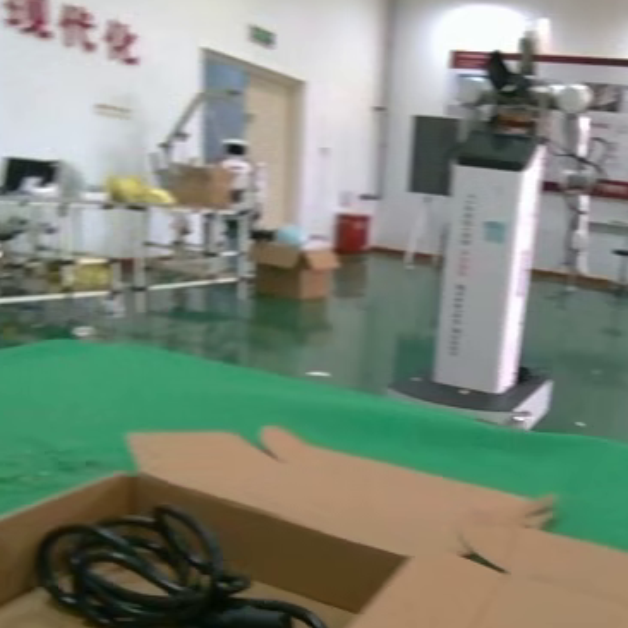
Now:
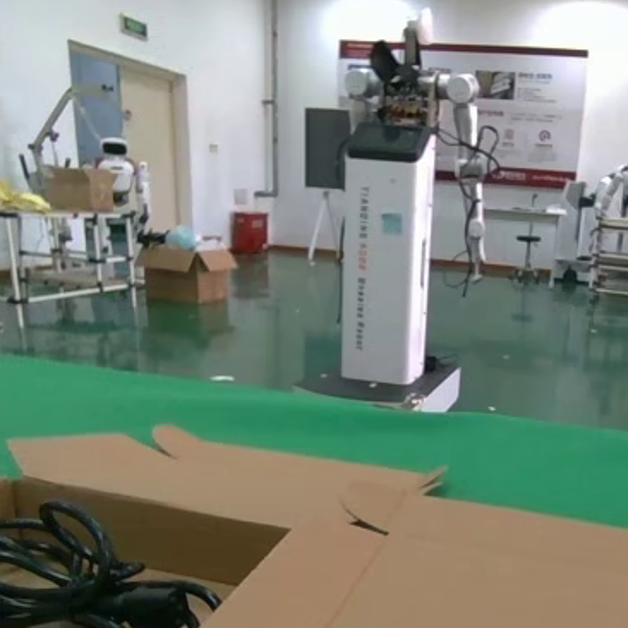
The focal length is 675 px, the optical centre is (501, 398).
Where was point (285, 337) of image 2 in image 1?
[379, 337]
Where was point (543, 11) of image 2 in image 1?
out of view
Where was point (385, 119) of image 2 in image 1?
[495, 128]
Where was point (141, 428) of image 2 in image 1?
[249, 427]
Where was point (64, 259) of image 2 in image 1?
[183, 252]
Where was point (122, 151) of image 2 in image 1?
[242, 152]
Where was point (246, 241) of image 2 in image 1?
[348, 241]
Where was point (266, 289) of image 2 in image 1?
[364, 289]
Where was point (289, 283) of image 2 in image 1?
[385, 285]
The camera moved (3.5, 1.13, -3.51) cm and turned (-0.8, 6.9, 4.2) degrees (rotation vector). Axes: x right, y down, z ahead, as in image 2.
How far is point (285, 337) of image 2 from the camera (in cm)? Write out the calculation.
Same point in image 1: (379, 337)
Lens distortion: small
With the camera's turn undone = (379, 337) rotated by (0.8, -6.9, -4.2) degrees = (288, 338)
Shift in x = 288 - 285 = 3 px, too small to triangulate
Estimated depth: about 433.1 cm
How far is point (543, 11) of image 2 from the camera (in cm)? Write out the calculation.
Same point in image 1: out of view, so can't triangulate
Estimated depth: about 607.4 cm
